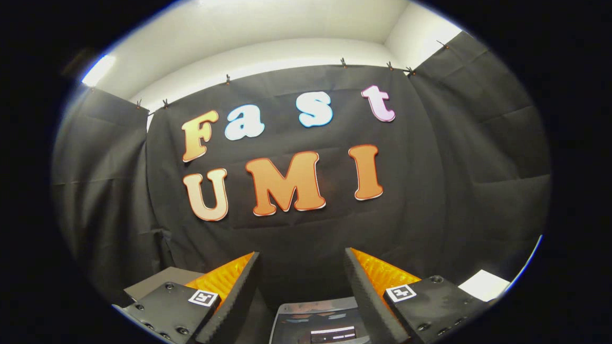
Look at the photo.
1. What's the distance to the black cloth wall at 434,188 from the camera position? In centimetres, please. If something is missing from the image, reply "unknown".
82.5 cm
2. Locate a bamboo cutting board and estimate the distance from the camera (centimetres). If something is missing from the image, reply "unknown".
unknown
